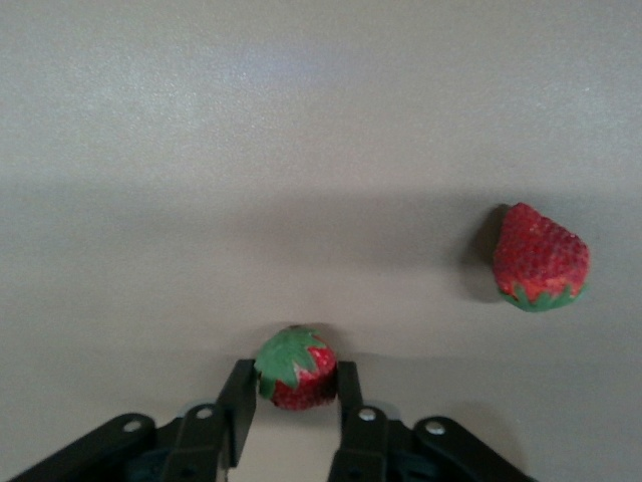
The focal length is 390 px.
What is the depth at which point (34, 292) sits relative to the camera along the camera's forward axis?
16.4 centimetres

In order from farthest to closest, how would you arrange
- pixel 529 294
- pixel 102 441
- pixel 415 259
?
1. pixel 415 259
2. pixel 529 294
3. pixel 102 441

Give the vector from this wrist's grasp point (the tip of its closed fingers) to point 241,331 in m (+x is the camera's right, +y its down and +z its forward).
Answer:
(-0.024, -0.022, 0.001)

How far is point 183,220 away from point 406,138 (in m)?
0.093

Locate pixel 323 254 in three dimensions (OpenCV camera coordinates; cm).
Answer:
(0.0, 0.5, 15.7)

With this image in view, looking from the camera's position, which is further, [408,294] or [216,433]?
[408,294]

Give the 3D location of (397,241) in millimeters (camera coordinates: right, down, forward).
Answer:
(29, 0, 155)

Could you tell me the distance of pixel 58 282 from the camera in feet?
0.533

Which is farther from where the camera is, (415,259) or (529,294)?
(415,259)

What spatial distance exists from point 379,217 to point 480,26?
7.7cm

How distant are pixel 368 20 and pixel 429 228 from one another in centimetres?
8.0

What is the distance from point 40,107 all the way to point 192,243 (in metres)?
0.077

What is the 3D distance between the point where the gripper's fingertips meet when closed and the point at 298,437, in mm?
30

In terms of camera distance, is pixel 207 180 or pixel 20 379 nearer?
pixel 207 180

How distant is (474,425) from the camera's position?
0.171m

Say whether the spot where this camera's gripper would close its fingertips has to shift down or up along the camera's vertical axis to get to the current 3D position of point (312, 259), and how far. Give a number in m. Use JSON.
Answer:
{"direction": "up", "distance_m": 0.053}

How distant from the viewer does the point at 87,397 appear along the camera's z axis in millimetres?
173

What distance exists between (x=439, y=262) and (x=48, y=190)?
160mm

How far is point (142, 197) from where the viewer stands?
15.4 centimetres

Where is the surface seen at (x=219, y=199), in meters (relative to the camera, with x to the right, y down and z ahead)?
(-0.041, -0.017, 0.153)

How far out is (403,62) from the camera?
14.1 cm

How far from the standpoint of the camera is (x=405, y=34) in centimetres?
13.9

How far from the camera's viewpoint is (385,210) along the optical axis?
152mm

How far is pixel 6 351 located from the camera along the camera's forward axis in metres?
0.170

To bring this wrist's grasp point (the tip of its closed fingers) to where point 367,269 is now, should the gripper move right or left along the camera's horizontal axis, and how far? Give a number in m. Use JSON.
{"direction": "right", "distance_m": 0.029}

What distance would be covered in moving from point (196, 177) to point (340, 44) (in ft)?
0.241

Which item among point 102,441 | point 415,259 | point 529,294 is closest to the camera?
point 102,441
